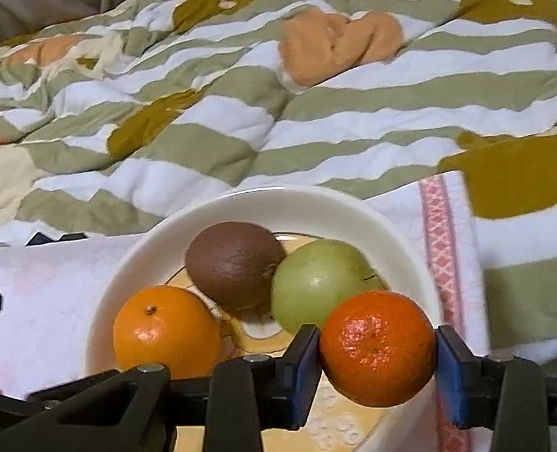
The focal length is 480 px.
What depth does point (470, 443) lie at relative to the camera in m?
0.196

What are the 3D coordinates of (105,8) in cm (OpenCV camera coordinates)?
(-53.3, -62.3, 126.7)

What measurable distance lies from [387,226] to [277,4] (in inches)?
33.32

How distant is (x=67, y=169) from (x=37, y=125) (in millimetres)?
238

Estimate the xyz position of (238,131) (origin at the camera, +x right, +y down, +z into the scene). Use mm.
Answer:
(-59, -133, 683)

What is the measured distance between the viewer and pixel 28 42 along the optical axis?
3.704 ft

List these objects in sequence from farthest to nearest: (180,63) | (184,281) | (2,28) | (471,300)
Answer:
(2,28), (180,63), (184,281), (471,300)

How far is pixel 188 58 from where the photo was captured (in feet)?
2.924

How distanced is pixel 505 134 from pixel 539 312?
0.293 metres

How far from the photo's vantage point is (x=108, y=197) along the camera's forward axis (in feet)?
2.045

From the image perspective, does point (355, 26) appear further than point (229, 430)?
Yes

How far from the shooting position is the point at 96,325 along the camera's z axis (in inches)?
10.64

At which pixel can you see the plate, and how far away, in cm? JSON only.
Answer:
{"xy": [134, 251], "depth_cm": 29.8}

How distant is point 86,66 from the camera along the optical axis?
0.994 m

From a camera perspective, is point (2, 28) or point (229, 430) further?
point (2, 28)

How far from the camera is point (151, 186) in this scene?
0.623 metres

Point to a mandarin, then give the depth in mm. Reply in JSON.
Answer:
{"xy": [377, 347], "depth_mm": 121}

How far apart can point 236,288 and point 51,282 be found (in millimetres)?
181

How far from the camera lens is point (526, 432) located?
63mm
